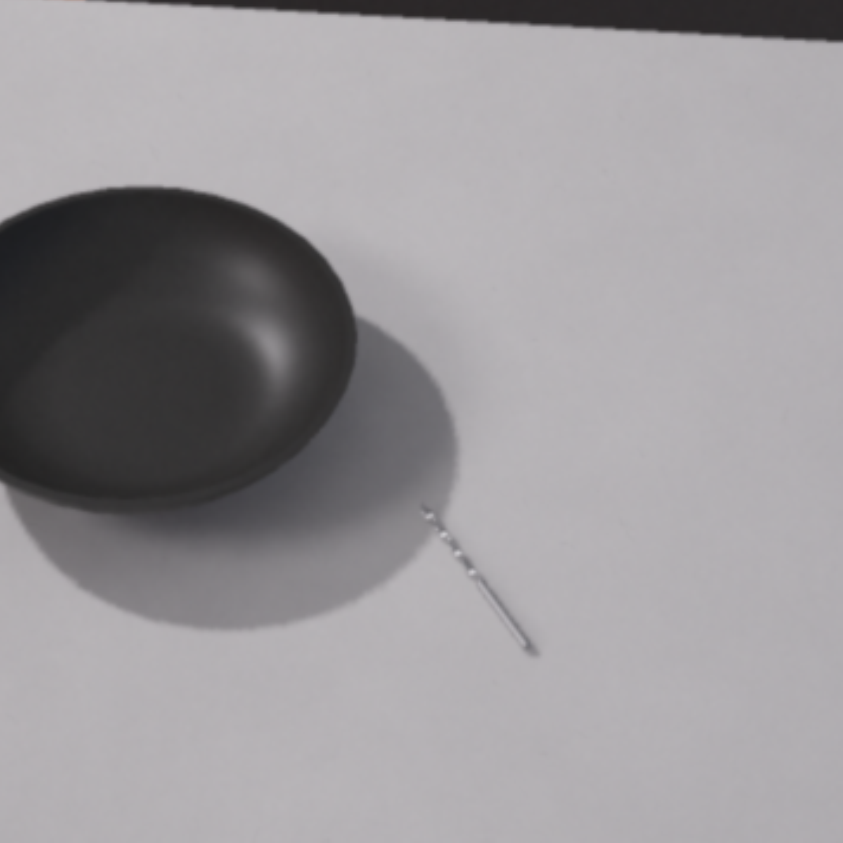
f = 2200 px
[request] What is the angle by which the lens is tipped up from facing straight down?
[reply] 41 deg.
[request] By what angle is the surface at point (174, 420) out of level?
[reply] 0 deg.
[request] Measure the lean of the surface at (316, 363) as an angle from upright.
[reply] 45 deg.
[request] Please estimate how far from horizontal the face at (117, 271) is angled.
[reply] 35 deg.
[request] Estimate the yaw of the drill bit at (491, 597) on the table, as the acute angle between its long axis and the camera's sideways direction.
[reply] 59 deg.
